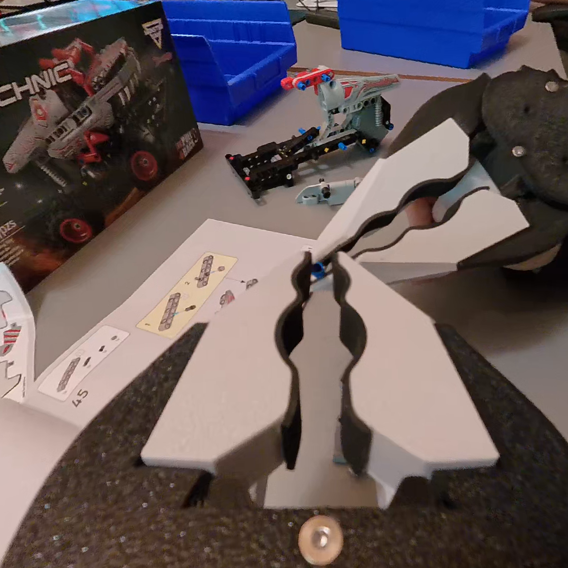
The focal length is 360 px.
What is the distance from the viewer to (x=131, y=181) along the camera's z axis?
36.8 cm

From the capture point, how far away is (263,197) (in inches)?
14.28

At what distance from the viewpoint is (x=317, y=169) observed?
39.0 centimetres

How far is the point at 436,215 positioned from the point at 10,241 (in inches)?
11.61

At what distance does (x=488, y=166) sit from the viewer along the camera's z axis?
0.17m

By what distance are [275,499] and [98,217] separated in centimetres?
28.5

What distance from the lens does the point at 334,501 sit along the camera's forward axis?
165 millimetres

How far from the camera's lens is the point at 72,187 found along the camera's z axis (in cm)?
31.5

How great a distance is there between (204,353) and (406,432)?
0.163 ft

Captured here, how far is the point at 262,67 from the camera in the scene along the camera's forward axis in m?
0.50

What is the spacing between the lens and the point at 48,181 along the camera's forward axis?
29.7 centimetres

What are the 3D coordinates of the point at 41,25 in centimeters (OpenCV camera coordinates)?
(-18.0, -19.5, 30.1)

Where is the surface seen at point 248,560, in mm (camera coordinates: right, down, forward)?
(-4, 37, 48)

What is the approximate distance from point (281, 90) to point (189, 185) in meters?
0.29

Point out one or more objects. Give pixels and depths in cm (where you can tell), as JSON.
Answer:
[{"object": "open instruction booklet", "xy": [248, 259], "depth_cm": 29.7}, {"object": "small blue pin", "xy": [316, 272]}, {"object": "half-built chassis", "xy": [312, 139], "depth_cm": 37.2}]
